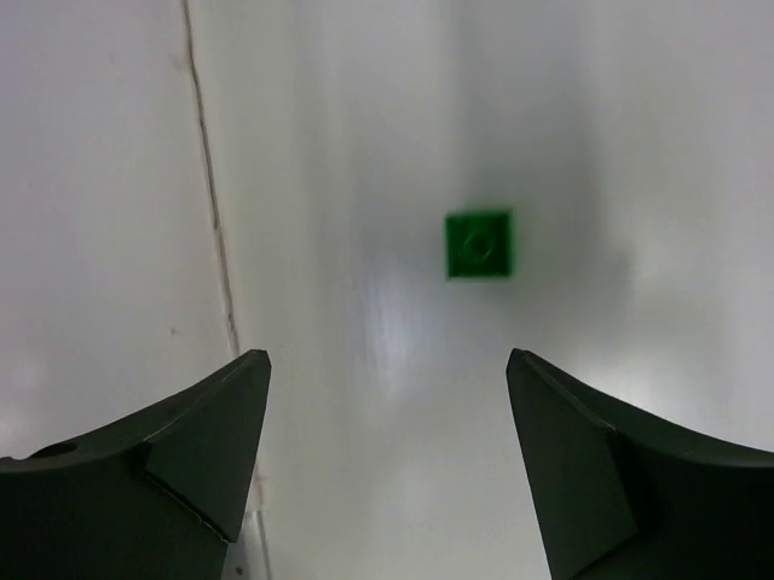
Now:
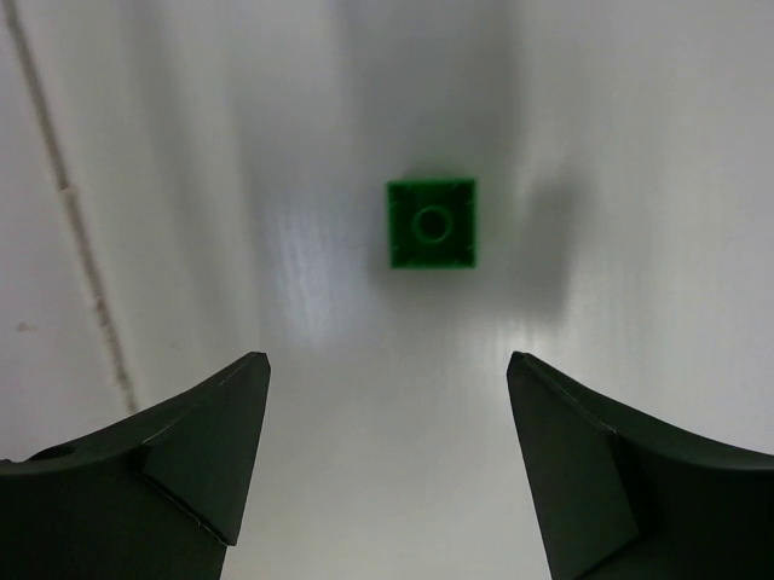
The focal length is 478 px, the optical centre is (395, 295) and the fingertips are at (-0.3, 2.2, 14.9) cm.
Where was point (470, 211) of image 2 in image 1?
[507, 235]
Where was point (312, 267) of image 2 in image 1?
[389, 283]
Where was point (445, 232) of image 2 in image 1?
[488, 252]
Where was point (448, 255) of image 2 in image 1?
[490, 269]
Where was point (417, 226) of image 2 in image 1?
[467, 248]
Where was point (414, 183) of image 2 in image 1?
[464, 215]
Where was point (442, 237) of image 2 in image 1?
[485, 255]
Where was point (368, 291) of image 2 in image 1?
[432, 302]
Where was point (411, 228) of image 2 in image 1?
[463, 250]
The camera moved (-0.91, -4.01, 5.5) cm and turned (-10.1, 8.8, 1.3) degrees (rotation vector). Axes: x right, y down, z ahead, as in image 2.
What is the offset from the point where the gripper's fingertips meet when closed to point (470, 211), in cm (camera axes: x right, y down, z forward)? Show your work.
Same point in image 1: (507, 235)
Lens distortion: small
Corrected for the turn = (507, 235) rotated by (10.1, -8.8, -1.3) degrees = (432, 147)
Parallax in y = 147 - 211 = -64 px
Pixels from centre = 147 - 295 = -148 px
Depth = (focal length * move down - pixels from centre * move ahead) / parallax = (478 * (-4.01) - (-148) * 5.5) / (-64) = (-1916.78 - (-814)) / (-64) = -1102.78 / (-64) = 17.2 cm
Right of the camera = (x - centre x) * depth / focal length = (470 - 395) * 17.2 / 478 = 2.7 cm
Down from the camera = (y - centre y) * depth / focal length = (211 - 295) * 17.2 / 478 = -3.0 cm
From the fingertips = (right, down, depth) - fingertips = (2.7, -3.0, 17.2) - (-0.3, 2.2, 14.9) = (3.0, -5.2, 2.3) cm
Between the fingers? no
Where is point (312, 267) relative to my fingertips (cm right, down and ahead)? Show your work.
Same point in image 1: (389, 283)
Lens distortion: small
Corrected for the turn = (389, 283) rotated by (10.1, -8.8, -1.3) degrees = (313, 197)
Parallax in y = 197 - 267 = -70 px
Pixels from centre = 197 - 295 = -98 px
Depth = (focal length * move down - pixels from centre * move ahead) / parallax = (478 * (-4.01) - (-98) * 5.5) / (-70) = (-1916.78 - (-539)) / (-70) = -1377.78 / (-70) = 19.7 cm
Right of the camera = (x - centre x) * depth / focal length = (312 - 395) * 19.7 / 478 = -3.4 cm
Down from the camera = (y - centre y) * depth / focal length = (267 - 295) * 19.7 / 478 = -1.2 cm
From the fingertips = (right, down, depth) - fingertips = (-3.4, -1.2, 19.7) - (-0.3, 2.2, 14.9) = (-3.1, -3.4, 4.8) cm
Between the fingers? no
